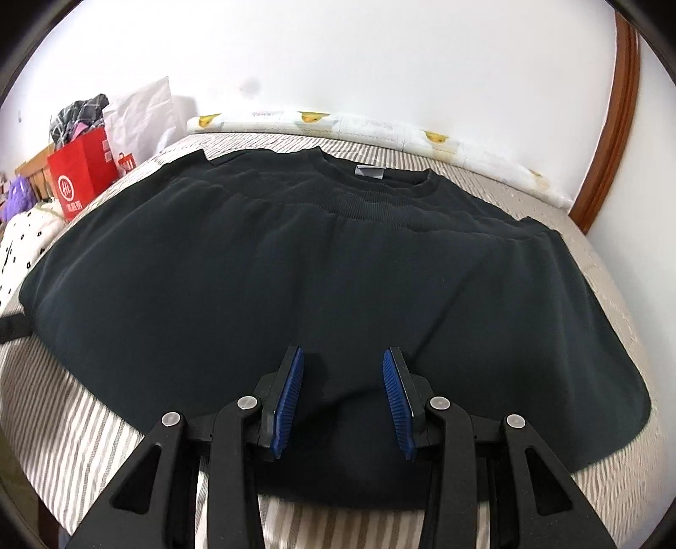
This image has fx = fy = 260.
What's the spatial distance between the spot at <500, 171> and the black sweatshirt at <296, 262> (centimetres)?
=> ~48 centimetres.
Work out how far the black sweatshirt at <296, 262> is from the camera's viewpoint. In centimetres, please.
=> ~17 centimetres.
Camera distance of the spot at <453, 253> (centimetres)?
=> ~18 centimetres.
The spot at <500, 171> is how far from the camera (centimetres)?
=> ~42 centimetres.
How far is the spot at <136, 187> located from the spot at <374, 75> (centimetres)?
=> ~46 centimetres.
Estimate depth: the spot at <272, 245>. In centimetres, please.
=> ~18 centimetres.
